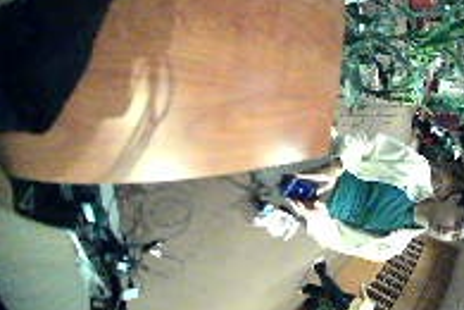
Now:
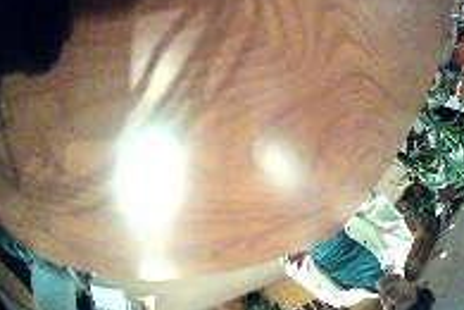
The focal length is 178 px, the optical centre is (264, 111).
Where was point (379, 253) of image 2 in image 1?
[400, 183]
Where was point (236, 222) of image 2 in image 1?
[195, 83]
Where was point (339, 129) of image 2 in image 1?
[245, 11]
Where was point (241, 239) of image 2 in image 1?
[208, 110]
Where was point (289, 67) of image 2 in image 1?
out of view
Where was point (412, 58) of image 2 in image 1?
out of view
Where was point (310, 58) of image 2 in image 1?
out of view
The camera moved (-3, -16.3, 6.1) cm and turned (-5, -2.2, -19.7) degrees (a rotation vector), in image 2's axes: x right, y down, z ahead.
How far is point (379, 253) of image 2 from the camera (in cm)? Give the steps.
Match in image 1: (400, 183)
Lens distortion: too large to triangulate
Depth: about 48.3 cm
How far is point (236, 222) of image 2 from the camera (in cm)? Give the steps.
Match in image 1: (195, 83)
Lens distortion: too large to triangulate
Depth: about 13.1 cm
